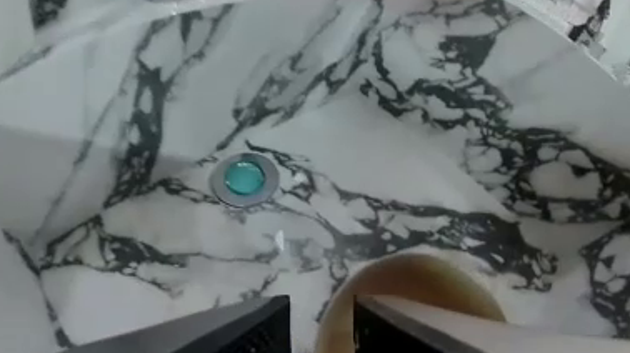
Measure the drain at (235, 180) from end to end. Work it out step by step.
Real size ~ 5.9 cm
Edge pixels: (210, 180), (277, 180)
Size in pixels = 277 - 210 = 67 px
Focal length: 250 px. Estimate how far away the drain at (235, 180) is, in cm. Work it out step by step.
Distance from the camera = focal length * real size / size in pixels = 250 * 5.9 / 67 = 22.0 cm
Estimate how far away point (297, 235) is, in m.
0.193
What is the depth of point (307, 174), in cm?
23.1
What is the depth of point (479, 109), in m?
0.219
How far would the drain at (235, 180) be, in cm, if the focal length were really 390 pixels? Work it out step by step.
Distance from the camera = focal length * real size / size in pixels = 390 * 5.9 / 67 = 34.3 cm
